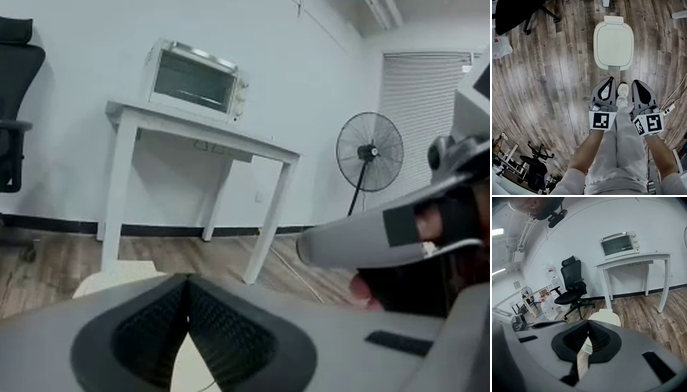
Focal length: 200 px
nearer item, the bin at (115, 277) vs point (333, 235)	point (333, 235)
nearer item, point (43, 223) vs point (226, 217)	point (43, 223)
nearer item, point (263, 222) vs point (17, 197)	point (17, 197)
